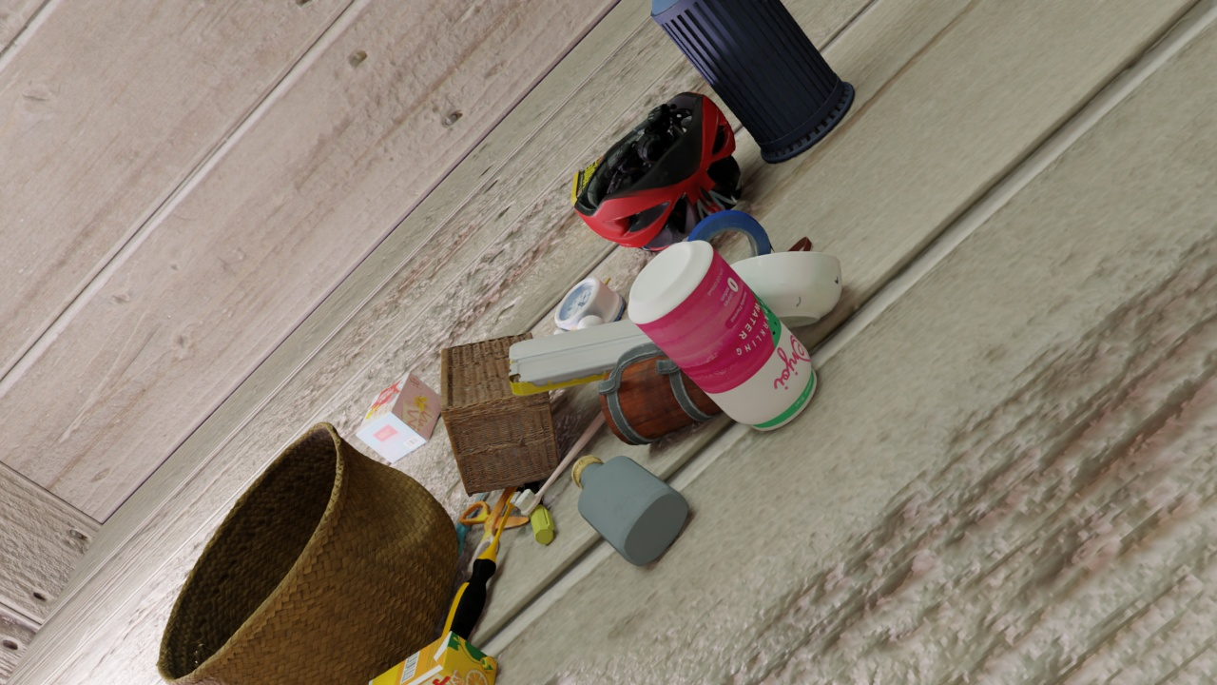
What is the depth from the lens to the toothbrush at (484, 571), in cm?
90.5
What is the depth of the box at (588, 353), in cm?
94.2
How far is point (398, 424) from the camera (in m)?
1.33
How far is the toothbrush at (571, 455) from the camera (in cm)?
94.0
